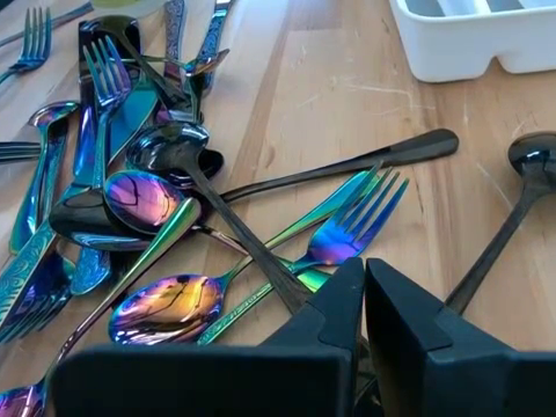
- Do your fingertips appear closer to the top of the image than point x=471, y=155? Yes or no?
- No.
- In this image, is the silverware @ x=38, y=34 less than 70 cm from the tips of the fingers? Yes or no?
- Yes.
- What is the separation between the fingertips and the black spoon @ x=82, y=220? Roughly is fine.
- About 14 cm from the black spoon @ x=82, y=220.
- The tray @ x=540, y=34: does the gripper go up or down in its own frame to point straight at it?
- Move up.
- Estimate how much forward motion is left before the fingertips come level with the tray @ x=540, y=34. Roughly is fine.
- 13 cm forward.
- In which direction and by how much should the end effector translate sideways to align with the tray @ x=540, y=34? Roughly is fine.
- 11 cm to the right, more or less.
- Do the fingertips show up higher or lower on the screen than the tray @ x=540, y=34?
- The fingertips are lower in the photo.
